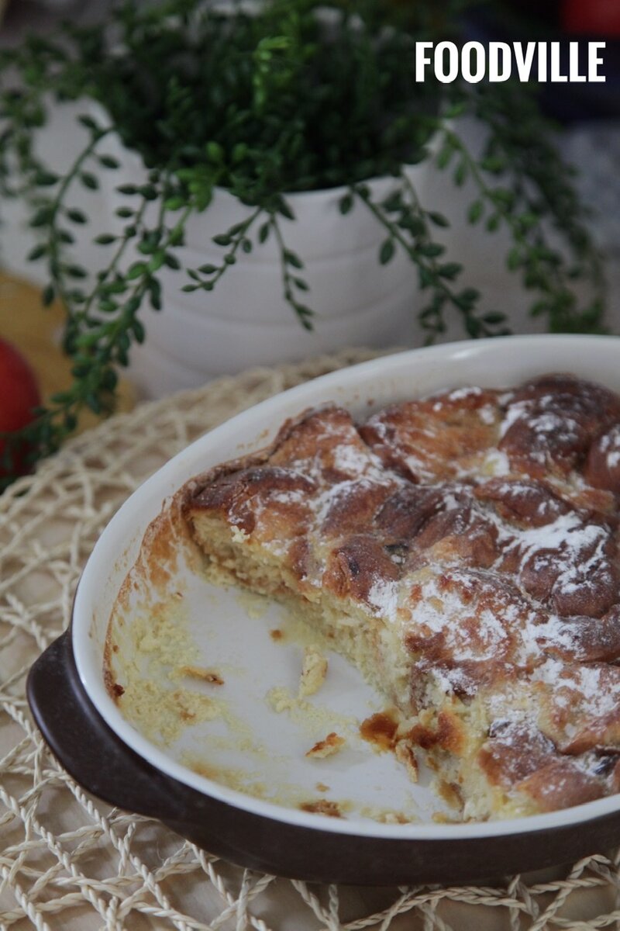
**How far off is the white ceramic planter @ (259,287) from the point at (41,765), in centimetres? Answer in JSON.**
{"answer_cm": 27.7}

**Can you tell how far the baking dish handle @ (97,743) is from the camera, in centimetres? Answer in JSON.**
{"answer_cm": 60.4}

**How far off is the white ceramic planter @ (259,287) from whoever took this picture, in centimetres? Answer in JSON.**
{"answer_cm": 81.9}

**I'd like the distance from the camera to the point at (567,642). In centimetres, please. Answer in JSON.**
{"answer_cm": 66.0}

